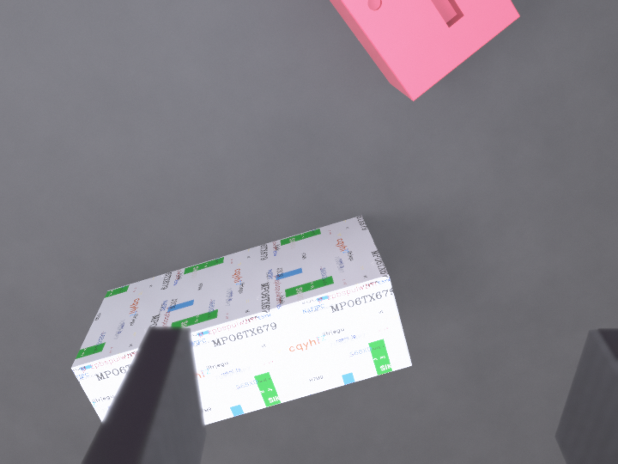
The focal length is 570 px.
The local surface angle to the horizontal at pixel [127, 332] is 90 degrees.
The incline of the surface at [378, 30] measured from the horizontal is 0 degrees.
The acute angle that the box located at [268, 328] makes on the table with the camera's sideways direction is 16 degrees.
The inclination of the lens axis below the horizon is 66 degrees.
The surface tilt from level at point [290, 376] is 0 degrees.
